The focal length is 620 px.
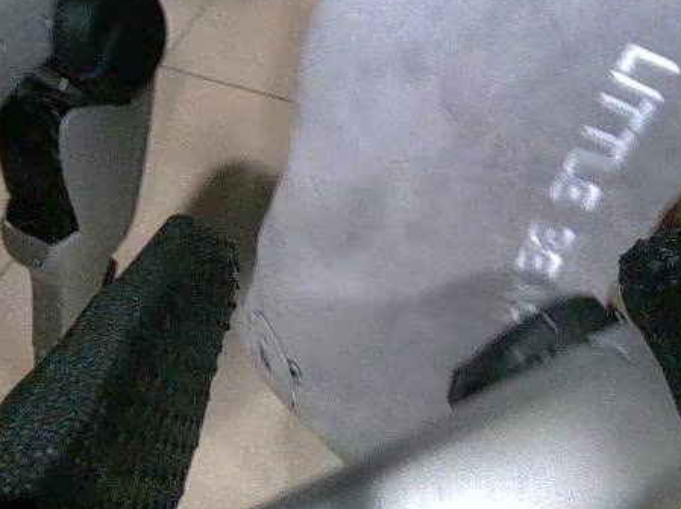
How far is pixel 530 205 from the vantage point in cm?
29.0

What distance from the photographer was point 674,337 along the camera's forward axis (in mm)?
87

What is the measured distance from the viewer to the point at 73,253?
444mm

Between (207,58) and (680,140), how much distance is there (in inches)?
24.21

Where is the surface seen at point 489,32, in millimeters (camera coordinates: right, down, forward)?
(73, -109, 288)

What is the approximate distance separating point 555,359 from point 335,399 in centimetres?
21.4

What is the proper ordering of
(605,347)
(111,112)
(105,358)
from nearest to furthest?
(105,358)
(605,347)
(111,112)

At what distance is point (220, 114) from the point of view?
713 mm

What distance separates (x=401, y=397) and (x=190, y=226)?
0.285 metres

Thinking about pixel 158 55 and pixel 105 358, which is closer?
pixel 105 358

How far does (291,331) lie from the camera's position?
1.331 feet

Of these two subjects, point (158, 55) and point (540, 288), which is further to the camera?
point (158, 55)

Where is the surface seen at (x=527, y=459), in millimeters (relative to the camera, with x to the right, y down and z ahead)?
(52, 57, 168)

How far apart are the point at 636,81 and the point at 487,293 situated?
125 millimetres

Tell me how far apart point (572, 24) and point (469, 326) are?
159mm

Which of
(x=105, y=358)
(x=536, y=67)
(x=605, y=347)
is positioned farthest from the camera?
(x=536, y=67)

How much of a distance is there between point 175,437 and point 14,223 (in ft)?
1.342

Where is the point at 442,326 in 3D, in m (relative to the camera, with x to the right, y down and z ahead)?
(0.056, 0.039, 0.333)

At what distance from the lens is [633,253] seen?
9.9cm

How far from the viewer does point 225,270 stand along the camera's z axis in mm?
100

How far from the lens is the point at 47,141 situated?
38.1 cm

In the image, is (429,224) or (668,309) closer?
(668,309)

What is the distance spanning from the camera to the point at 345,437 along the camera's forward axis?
402mm
